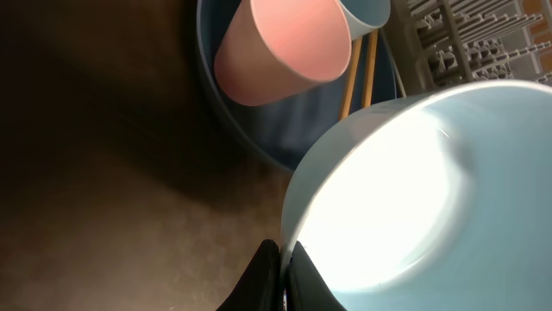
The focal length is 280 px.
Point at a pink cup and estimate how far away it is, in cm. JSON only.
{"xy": [285, 51], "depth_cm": 15.4}
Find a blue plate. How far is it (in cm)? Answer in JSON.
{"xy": [277, 129], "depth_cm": 24.6}
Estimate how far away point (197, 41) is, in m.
0.166
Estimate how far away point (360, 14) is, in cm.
20.6
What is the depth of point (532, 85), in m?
0.078
